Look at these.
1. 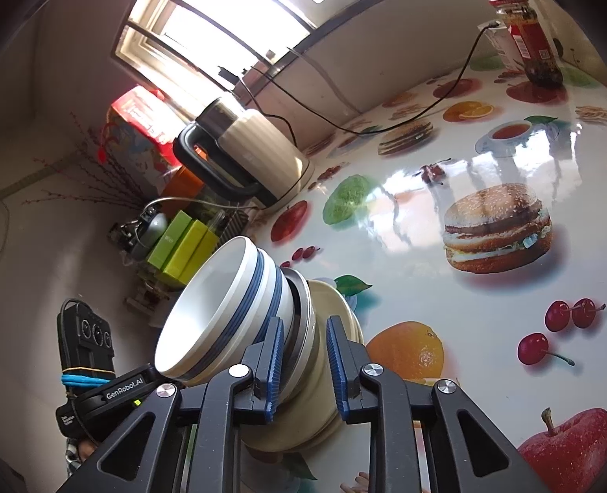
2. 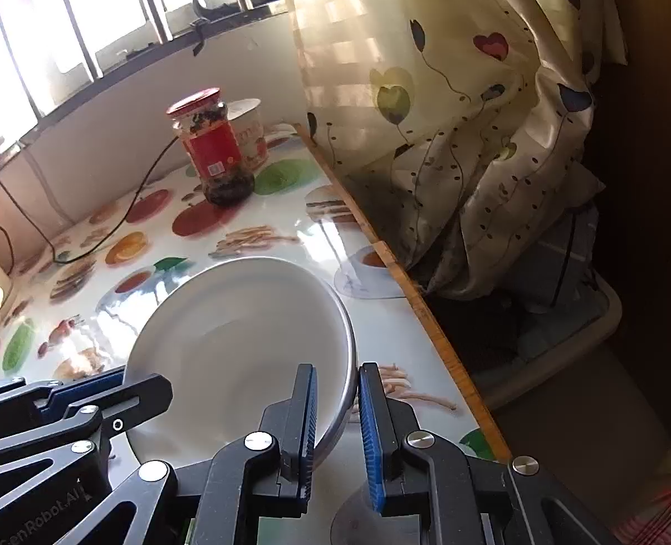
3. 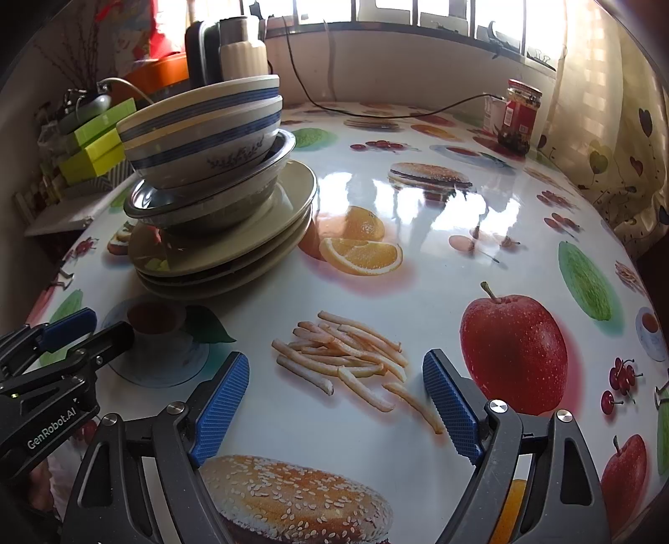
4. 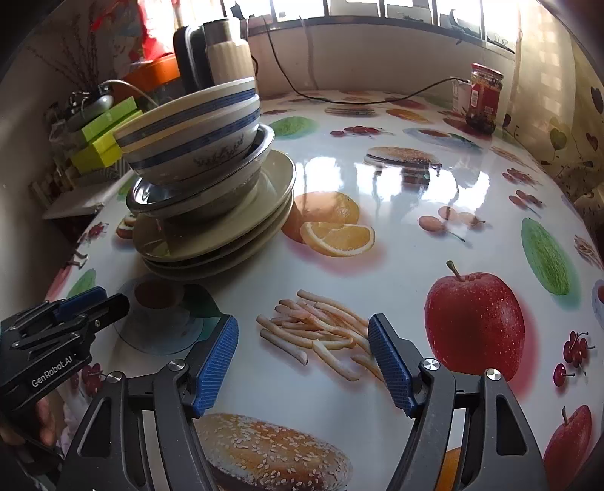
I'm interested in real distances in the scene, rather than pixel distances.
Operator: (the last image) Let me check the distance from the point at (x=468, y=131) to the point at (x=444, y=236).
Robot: 30.5 centimetres
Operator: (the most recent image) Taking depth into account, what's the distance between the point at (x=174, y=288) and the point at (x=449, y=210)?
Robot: 23.5 centimetres
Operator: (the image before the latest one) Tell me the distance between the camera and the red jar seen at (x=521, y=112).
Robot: 26.7 centimetres
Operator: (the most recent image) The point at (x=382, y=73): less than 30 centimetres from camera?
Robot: No
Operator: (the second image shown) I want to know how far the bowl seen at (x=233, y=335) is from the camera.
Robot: 16.4 centimetres
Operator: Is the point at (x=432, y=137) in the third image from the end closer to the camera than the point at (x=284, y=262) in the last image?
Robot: No
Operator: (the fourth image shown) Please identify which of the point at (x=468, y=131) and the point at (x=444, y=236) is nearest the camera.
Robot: The point at (x=444, y=236)
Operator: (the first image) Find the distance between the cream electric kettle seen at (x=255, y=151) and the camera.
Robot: 39.3 centimetres
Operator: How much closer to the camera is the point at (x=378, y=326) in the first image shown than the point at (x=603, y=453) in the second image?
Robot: 36.6 centimetres
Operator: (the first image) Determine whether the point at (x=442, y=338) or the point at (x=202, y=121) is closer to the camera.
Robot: The point at (x=442, y=338)
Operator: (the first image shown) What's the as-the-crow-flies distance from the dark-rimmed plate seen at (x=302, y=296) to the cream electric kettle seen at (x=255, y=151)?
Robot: 32.4 centimetres
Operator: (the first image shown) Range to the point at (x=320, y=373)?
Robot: 14.8 centimetres
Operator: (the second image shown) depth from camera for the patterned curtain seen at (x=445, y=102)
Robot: 37.4 centimetres
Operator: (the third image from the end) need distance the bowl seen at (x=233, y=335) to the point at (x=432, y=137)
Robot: 35.8 centimetres
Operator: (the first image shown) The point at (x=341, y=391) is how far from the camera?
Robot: 6.9 centimetres
